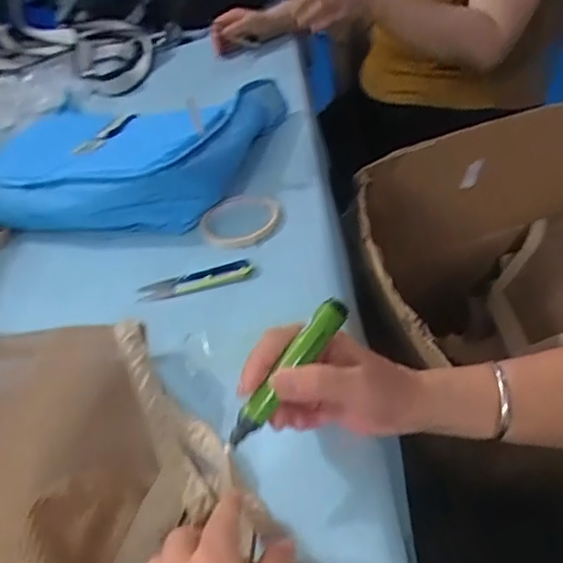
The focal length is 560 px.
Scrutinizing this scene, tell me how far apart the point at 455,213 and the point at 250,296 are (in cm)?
41.8

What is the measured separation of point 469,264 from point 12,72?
832 millimetres

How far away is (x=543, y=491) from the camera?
1.708ft

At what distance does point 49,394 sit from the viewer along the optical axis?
48.8 centimetres

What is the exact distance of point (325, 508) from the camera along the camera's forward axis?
0.375 metres

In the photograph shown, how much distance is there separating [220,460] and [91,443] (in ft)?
0.507

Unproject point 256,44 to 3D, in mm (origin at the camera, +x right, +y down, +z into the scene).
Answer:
(-45, -425, 1005)

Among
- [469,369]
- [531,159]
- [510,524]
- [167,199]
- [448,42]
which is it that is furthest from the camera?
[448,42]

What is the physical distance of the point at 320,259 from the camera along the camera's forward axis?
0.601m

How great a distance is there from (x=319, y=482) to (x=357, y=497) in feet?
0.092

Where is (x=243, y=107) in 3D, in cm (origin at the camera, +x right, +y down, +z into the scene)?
(-4.9, -22.6, 72.9)

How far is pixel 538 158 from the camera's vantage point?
0.810 m

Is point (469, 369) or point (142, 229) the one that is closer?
point (469, 369)

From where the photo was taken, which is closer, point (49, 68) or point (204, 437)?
point (204, 437)

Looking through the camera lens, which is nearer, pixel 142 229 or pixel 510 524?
pixel 510 524

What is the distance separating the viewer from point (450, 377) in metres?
0.397

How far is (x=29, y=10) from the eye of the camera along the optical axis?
97.0cm

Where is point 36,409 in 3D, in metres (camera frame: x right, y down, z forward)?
(-0.212, 0.111, 0.485)

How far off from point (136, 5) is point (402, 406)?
3.276 feet

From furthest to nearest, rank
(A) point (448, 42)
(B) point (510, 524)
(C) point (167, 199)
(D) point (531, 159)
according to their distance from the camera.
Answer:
(A) point (448, 42)
(D) point (531, 159)
(C) point (167, 199)
(B) point (510, 524)

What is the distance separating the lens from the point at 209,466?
16.39 inches

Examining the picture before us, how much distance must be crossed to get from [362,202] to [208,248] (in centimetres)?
19.5

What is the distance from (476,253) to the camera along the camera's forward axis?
2.934ft
